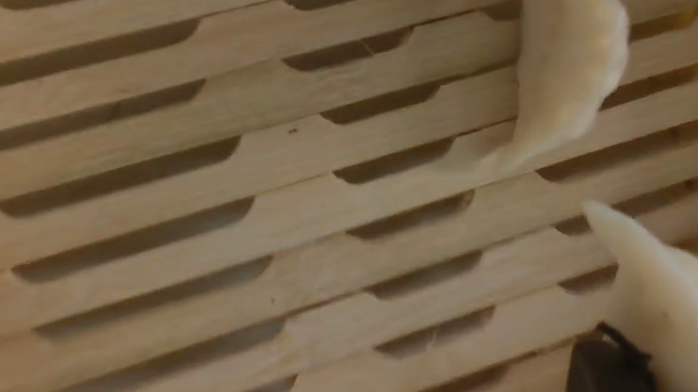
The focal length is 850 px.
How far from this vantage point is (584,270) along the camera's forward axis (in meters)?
0.206

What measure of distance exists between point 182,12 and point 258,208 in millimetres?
46

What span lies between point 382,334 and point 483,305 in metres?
0.025

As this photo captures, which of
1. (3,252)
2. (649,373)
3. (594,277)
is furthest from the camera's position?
(594,277)

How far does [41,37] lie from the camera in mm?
178

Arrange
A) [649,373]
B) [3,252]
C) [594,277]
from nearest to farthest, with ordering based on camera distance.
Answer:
[649,373]
[3,252]
[594,277]

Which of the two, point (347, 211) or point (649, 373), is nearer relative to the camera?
point (649, 373)

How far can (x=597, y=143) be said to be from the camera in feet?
0.671

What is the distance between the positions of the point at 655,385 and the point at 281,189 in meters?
0.103

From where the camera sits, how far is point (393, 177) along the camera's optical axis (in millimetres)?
195

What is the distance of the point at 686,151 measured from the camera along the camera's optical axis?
0.693ft

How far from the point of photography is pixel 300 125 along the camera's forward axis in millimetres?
190

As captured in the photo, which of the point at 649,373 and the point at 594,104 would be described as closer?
the point at 649,373

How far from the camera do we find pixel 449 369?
200mm

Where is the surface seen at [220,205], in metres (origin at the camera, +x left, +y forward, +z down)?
(0.028, 0.188, 0.002)

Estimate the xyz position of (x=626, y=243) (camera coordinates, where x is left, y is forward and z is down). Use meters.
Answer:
(-0.038, 0.115, 0.007)

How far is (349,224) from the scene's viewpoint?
0.192 meters

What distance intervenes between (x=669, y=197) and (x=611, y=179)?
0.058 ft

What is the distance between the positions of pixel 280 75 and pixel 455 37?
0.140 feet

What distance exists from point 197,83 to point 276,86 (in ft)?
0.057

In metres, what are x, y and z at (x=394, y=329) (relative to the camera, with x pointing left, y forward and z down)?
(-0.011, 0.196, 0.031)

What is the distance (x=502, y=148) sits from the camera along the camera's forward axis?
0.654 ft
